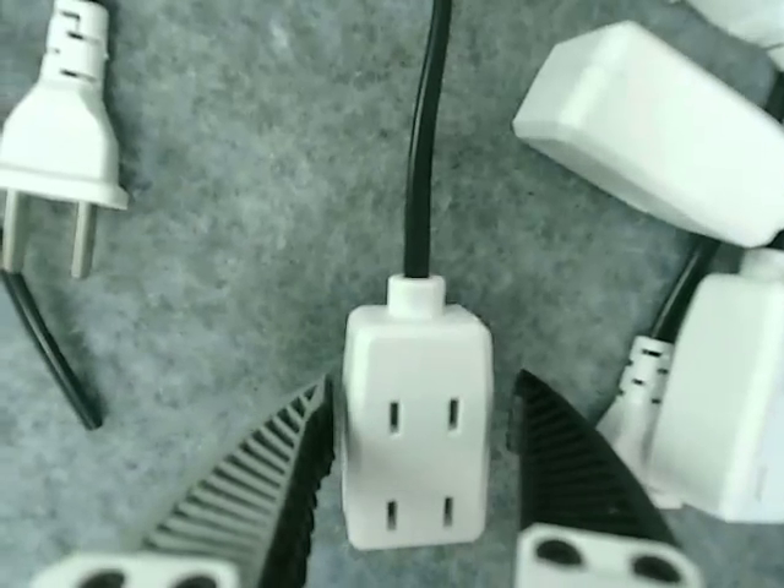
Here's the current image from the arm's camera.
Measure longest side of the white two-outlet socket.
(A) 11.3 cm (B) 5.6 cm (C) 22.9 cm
(B)
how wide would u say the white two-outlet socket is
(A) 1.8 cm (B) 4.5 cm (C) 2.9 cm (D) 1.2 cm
(C)
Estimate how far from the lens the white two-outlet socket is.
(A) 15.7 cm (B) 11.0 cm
(B)
